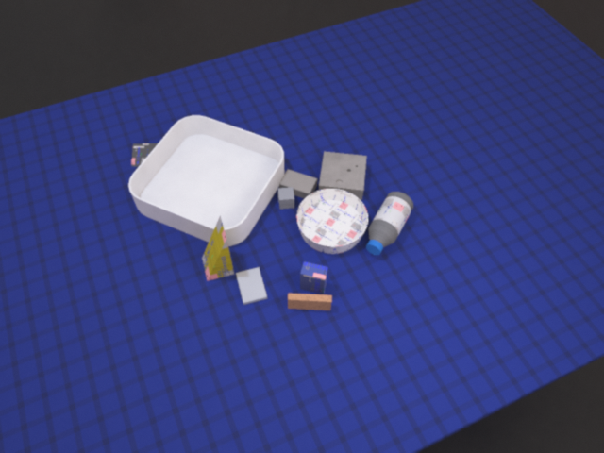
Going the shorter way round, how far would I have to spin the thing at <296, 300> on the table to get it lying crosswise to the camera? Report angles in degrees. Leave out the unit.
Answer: 3
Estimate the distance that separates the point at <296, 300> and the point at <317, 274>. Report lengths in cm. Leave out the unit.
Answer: 6.0
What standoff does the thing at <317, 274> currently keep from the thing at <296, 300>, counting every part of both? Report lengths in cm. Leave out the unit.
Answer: 1.9
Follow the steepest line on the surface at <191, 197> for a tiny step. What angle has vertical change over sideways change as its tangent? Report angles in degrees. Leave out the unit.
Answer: 0
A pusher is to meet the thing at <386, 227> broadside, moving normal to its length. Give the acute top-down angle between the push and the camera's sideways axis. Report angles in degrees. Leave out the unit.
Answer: 29
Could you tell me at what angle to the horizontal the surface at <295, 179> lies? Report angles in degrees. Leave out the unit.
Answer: 0
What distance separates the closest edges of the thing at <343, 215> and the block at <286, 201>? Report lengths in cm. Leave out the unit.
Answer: 2.0
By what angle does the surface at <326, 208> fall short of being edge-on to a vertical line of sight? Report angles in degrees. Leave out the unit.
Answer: 90
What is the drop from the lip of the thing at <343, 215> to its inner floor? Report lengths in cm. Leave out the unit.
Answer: 3.0
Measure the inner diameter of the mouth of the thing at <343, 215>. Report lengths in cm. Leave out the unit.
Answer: 13.8
